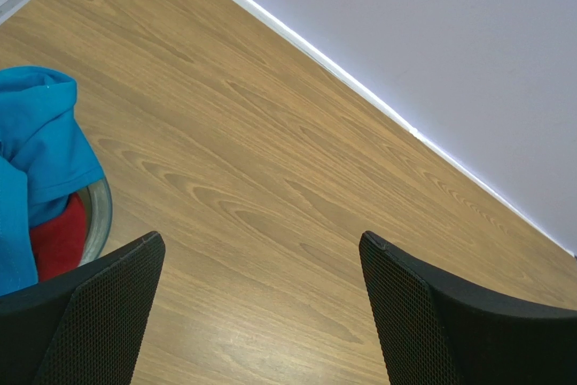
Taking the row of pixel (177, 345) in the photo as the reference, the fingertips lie above it.
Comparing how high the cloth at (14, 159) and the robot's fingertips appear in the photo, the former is higher.
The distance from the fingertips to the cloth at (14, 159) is 20.7 cm.
